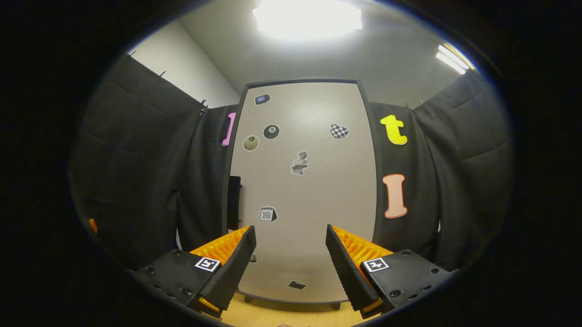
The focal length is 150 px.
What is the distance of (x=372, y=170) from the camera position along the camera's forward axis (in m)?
0.29

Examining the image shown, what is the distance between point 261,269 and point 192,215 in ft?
2.87

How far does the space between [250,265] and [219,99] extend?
8.547 feet

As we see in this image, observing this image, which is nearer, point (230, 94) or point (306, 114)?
point (306, 114)

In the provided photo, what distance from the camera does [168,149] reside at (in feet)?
3.23

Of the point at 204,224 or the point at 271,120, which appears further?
the point at 204,224

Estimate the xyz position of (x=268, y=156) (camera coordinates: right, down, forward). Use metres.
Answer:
(-0.056, -0.027, 0.345)

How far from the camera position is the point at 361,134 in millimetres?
315

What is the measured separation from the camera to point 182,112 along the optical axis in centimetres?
103.2

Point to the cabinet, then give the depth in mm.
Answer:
(302, 190), 306 mm

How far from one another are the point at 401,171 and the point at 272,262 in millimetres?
913

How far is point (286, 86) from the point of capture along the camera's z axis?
0.40 m

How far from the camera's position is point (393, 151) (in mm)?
802

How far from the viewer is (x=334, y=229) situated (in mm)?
130

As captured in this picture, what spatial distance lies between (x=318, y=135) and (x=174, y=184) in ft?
3.93

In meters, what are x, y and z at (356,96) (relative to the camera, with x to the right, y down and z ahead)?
(0.188, -0.233, 0.346)

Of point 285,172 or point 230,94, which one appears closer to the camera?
point 285,172

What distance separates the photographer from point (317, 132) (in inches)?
13.29
